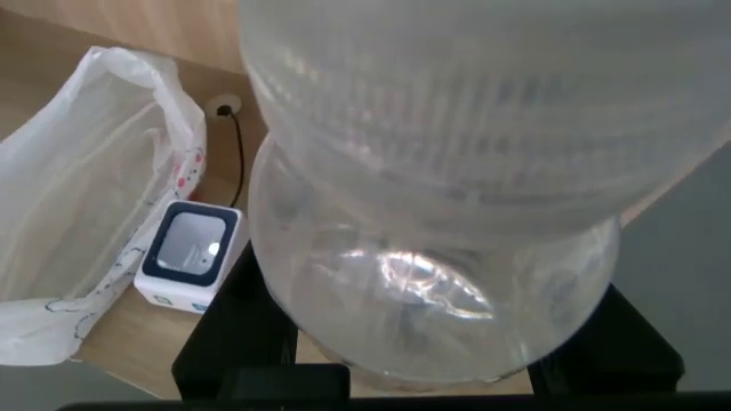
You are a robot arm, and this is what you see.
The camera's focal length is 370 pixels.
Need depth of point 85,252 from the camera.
About 48.2 cm.
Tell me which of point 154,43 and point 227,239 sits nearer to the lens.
Point 227,239.
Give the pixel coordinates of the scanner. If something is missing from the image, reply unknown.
189,257
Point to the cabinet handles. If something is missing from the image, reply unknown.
unknown
